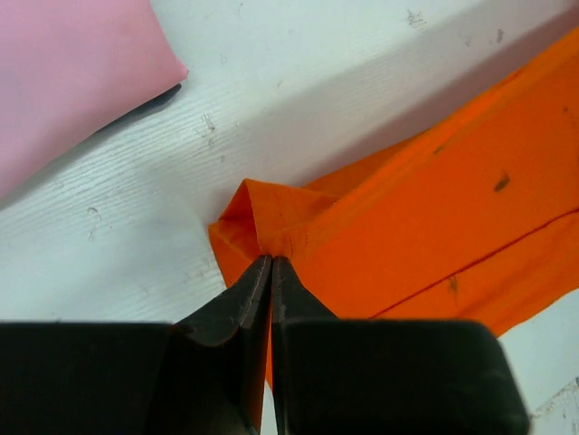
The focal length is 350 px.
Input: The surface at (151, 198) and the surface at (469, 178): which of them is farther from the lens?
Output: The surface at (469, 178).
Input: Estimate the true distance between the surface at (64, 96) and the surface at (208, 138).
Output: 9.5 centimetres.
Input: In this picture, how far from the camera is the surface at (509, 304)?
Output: 35.7 centimetres.
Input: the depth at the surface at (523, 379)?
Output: 38.7 centimetres.
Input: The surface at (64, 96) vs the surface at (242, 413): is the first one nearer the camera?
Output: Nope.
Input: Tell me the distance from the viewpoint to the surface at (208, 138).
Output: 24.8 centimetres.
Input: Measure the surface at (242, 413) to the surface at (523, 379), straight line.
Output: 44.1 centimetres.
